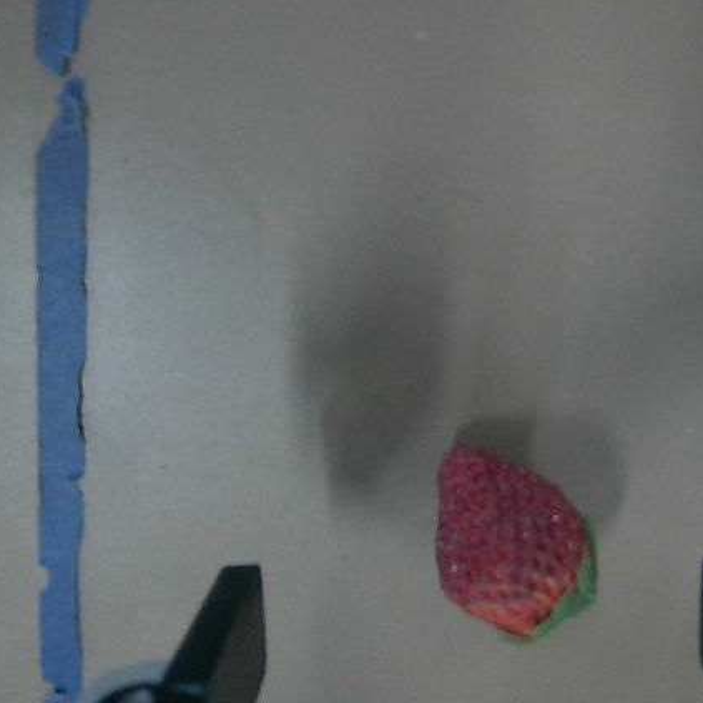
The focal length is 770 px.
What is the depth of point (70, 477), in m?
0.167
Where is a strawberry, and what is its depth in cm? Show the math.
Pixel: (514, 545)
Opposite edges: (516, 466), (516, 635)
Apparent size = 635 − 466 = 169 px
Actual size ≈ 3.2 cm
Distance from the camera = focal length × actual size ÷ apparent size = 770 × 3.2 ÷ 169 = 14.6 cm
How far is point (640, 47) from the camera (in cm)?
14.3
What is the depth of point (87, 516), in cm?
17.0
